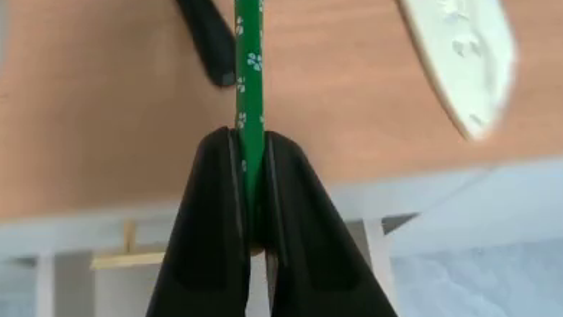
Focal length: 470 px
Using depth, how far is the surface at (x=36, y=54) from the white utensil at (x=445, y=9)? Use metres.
My estimate is 0.231 metres.
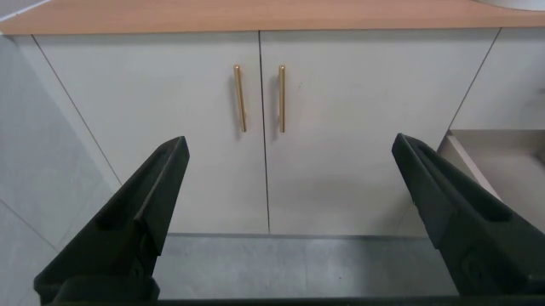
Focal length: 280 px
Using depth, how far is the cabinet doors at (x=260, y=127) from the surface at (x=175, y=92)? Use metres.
My estimate is 0.184 metres.
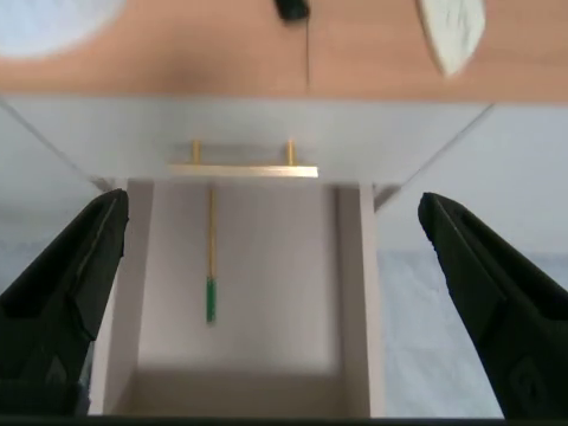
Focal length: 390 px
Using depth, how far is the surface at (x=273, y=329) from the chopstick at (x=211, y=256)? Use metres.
My estimate is 0.157 metres.
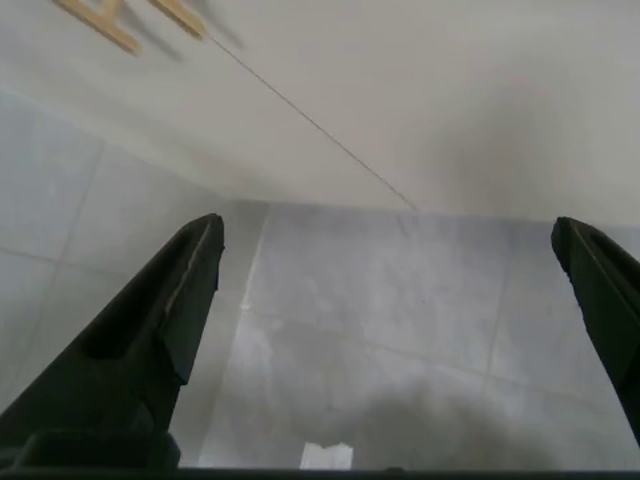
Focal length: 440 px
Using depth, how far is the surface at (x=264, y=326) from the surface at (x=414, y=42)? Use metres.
My estimate is 0.777 metres.
